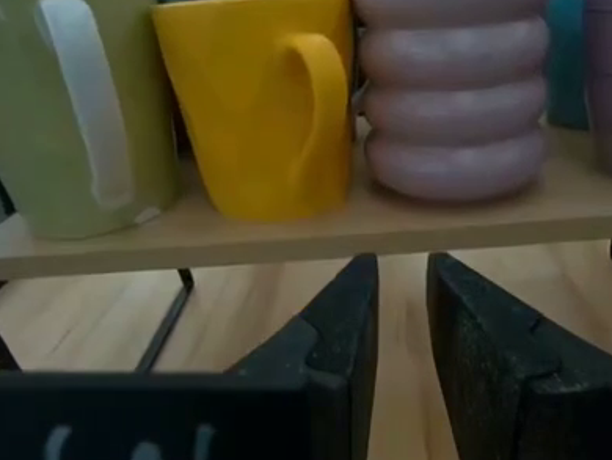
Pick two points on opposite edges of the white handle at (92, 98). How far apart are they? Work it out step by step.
True span ~ 1.6 cm
Endpoints: (72, 105), (114, 92)
Span in pixels = sqrt((114 - 72)**2 + (105 - 92)**2) = 44 px
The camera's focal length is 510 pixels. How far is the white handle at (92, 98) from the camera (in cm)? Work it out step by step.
Distance = focal length * true span / span in pixels = 510 * 1.6 / 44 = 18.5 cm
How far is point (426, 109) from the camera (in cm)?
21.2
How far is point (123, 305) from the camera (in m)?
0.422
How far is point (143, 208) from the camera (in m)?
0.250
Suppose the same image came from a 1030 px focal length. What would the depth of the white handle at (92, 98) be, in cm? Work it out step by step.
Distance = focal length * true span / span in pixels = 1030 * 1.6 / 44 = 37.5 cm
